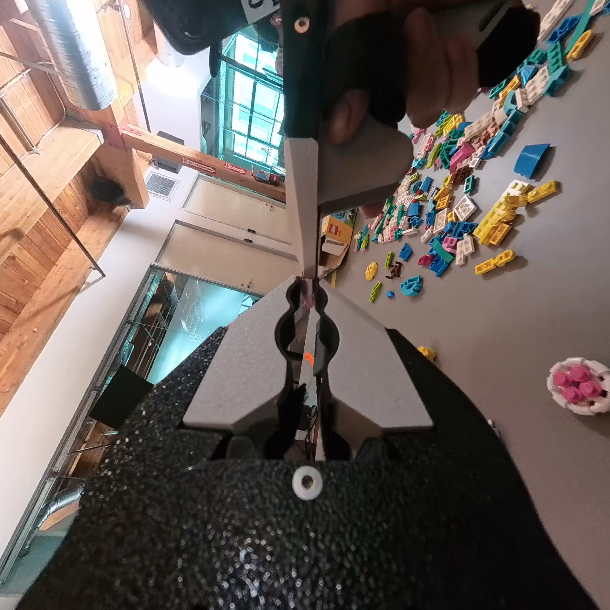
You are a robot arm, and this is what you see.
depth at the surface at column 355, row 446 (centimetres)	7.2
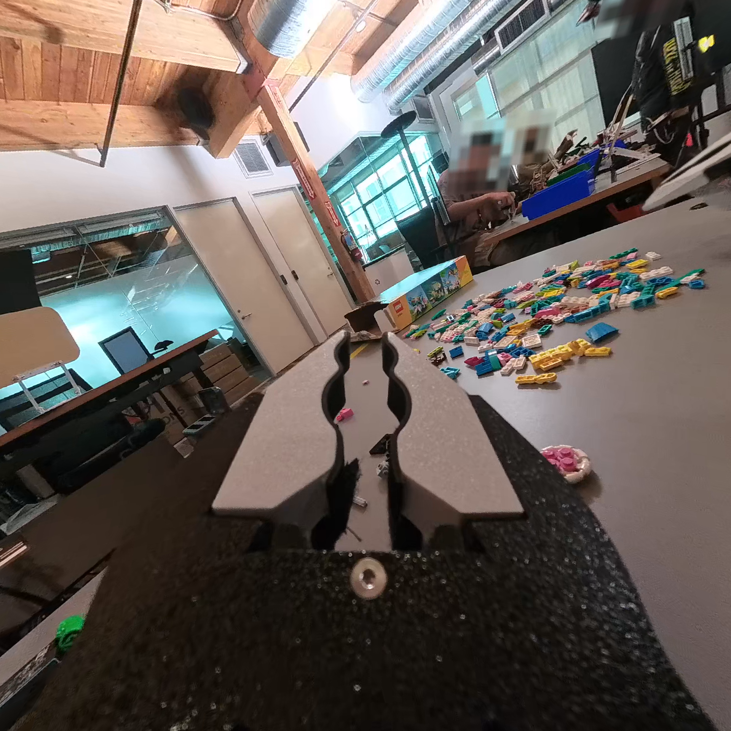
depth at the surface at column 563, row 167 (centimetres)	286.8
